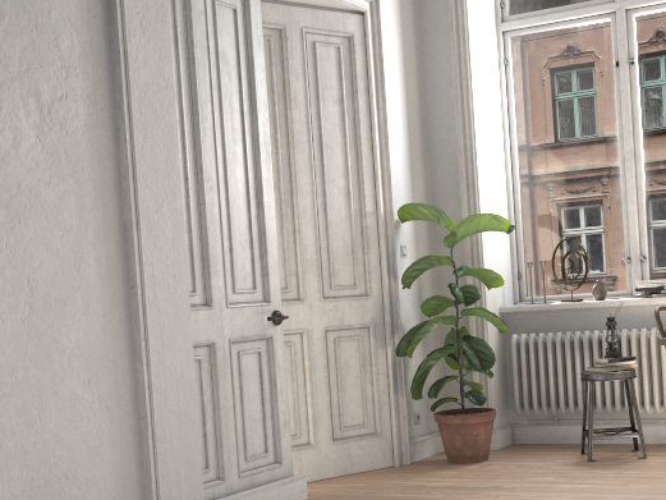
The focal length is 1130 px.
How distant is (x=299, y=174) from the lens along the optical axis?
676cm

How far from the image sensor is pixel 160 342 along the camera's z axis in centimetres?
525

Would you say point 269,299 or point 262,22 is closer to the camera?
point 269,299

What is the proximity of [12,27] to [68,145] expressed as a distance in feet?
1.67

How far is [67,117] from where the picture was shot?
16.1ft

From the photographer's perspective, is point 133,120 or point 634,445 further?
point 634,445

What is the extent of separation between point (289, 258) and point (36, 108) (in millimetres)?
2241

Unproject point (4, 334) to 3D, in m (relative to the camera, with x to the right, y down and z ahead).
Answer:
(-1.26, 0.33, 4.50)

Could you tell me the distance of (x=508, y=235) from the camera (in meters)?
7.83

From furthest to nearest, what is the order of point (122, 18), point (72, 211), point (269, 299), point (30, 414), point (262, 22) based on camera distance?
point (262, 22) > point (269, 299) > point (122, 18) > point (72, 211) > point (30, 414)

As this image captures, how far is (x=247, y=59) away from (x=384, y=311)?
1848 mm

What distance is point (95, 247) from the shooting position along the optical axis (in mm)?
4961

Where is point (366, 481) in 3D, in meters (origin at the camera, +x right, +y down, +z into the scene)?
(0.19, 1.34, 6.51)

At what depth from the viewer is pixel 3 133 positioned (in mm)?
4598

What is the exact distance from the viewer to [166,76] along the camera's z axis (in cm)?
546

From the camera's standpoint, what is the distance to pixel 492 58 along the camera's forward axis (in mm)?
7823

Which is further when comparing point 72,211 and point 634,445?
point 634,445

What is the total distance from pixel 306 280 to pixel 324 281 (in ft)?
0.47

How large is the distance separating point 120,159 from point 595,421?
373cm

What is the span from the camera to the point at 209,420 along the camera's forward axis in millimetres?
5554

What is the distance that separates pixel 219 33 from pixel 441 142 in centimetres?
219

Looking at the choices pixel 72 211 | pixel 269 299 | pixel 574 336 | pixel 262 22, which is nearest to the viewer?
pixel 72 211

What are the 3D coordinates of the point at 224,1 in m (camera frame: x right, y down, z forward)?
(-0.54, -1.26, 5.96)
